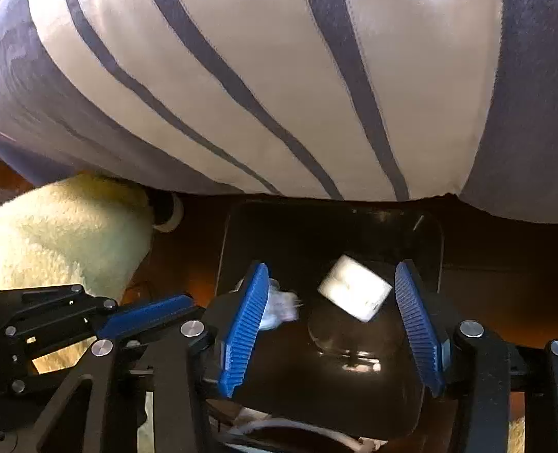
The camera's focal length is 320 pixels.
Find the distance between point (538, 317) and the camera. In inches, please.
About 13.2 inches.
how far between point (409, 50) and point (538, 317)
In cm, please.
About 46.8 centimeters.
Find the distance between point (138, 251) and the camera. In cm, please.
About 49.2 centimeters.
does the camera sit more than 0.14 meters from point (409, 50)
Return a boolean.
False
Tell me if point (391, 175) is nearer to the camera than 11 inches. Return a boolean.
True
